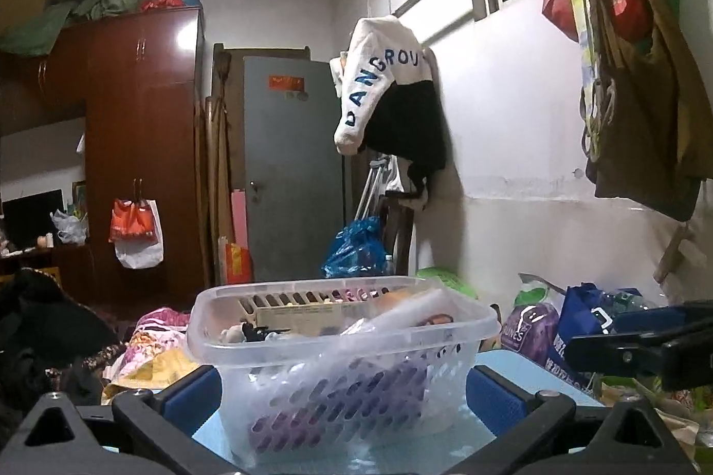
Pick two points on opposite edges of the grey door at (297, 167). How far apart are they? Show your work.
Real size ~ 74.0 cm
Edges: (245, 169), (342, 166)
Size in pixels = sqrt((342 - 245)**2 + (169 - 166)**2) = 97 px
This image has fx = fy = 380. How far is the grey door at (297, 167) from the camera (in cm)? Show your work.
Depth = focal length * real size / size in pixels = 380 * 74.0 / 97 = 289.9 cm
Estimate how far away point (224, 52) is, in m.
2.582
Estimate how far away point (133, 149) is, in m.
2.129
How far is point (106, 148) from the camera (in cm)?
206.8
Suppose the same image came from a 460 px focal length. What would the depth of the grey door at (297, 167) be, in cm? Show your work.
Depth = focal length * real size / size in pixels = 460 * 74.0 / 97 = 350.9 cm
